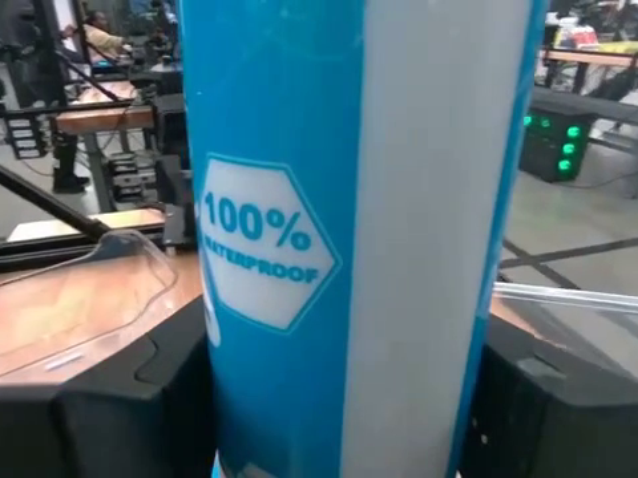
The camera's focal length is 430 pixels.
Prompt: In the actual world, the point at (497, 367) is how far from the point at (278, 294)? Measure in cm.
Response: 4

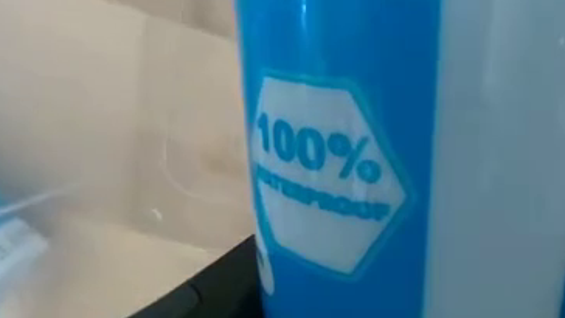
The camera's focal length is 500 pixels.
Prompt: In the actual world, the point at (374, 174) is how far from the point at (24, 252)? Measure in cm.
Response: 20

